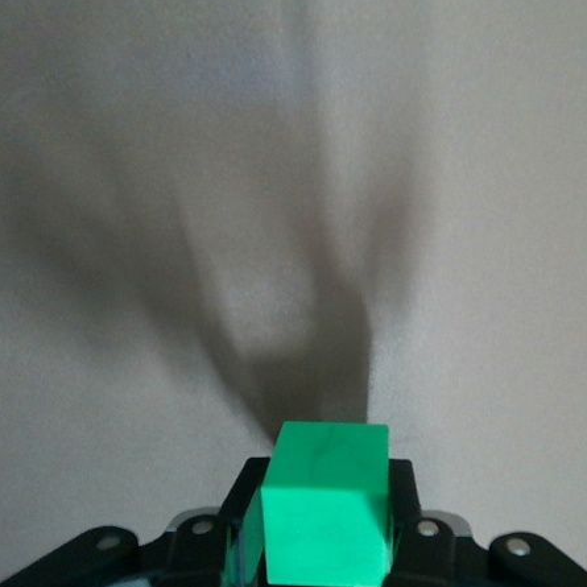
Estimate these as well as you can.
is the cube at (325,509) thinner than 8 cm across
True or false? True
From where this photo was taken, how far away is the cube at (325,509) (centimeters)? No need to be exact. About 13 cm from the camera.
